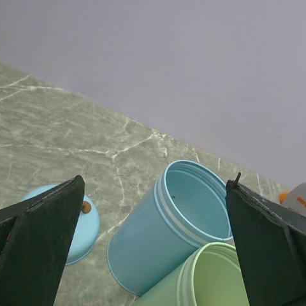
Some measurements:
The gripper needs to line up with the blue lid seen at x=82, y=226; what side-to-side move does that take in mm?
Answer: left 100
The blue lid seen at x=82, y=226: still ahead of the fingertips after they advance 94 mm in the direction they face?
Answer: no
